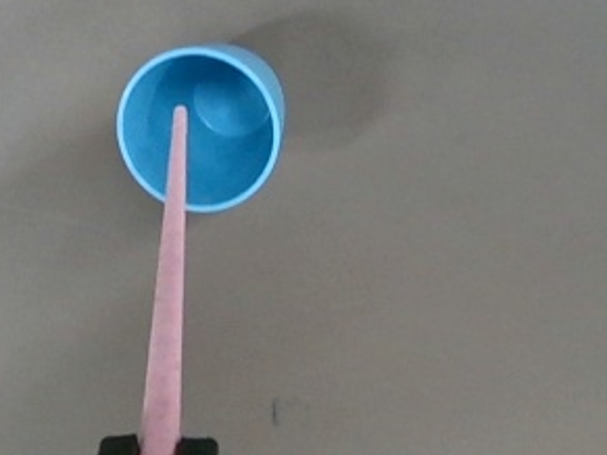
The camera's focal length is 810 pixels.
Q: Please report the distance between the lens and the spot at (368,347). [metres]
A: Its depth is about 0.520 m.
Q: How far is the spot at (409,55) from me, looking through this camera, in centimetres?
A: Somewhere near 46.0 cm.
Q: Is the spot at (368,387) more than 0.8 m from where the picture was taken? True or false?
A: False
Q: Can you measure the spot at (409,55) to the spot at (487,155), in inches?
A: Close to 2.9 in.
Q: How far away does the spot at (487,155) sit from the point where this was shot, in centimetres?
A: Roughly 47.4 cm from the viewpoint.
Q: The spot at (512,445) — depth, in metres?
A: I'd say 0.532 m.
